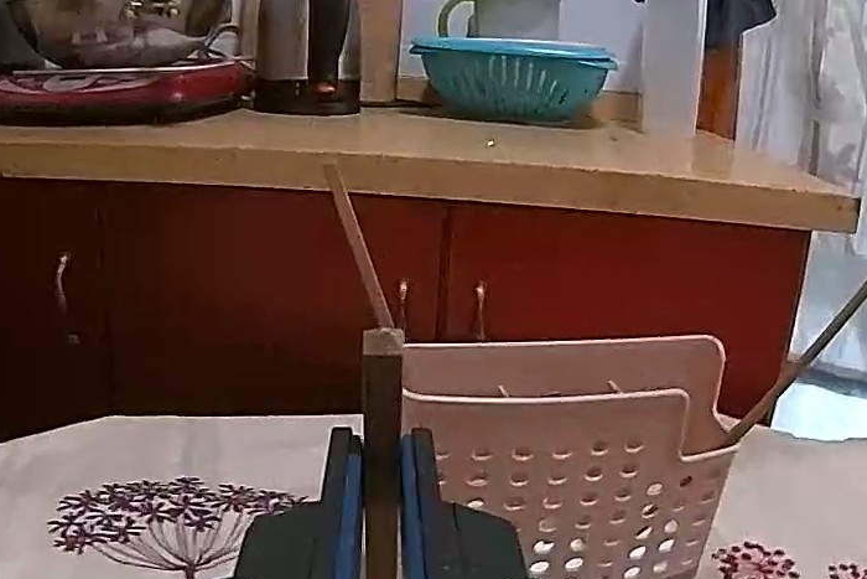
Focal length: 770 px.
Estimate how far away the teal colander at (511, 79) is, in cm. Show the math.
Real size ≈ 23.5 cm
Edge pixels: (426, 74), (602, 85)
Size in pixels = √((602 - 426)² + (85 - 74)²) = 176 px
Distance from the camera = focal length · real size / size in pixels = 770 · 23.5 / 176 = 102.8 cm
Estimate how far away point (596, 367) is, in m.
0.388
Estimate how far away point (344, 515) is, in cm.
9.9
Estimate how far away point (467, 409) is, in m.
0.320
